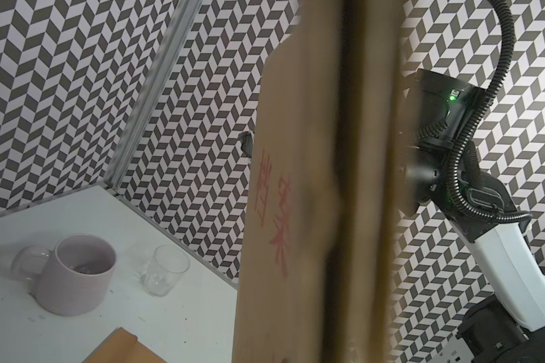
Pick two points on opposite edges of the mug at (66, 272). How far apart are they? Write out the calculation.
Physical span ≈ 11.4 cm
Edge pixels: (58, 242), (77, 314)
Span in pixels = √((77 − 58)² + (314 − 242)²) = 74 px
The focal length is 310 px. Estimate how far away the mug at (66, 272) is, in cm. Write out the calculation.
Distance = focal length × physical span ÷ span in pixels = 310 × 11.4 ÷ 74 = 47.8 cm
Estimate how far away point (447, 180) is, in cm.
30.6
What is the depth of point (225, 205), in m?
0.807
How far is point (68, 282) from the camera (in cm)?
48.3
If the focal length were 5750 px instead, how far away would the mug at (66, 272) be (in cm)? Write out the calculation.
Distance = focal length × physical span ÷ span in pixels = 5750 × 11.4 ÷ 74 = 885.8 cm
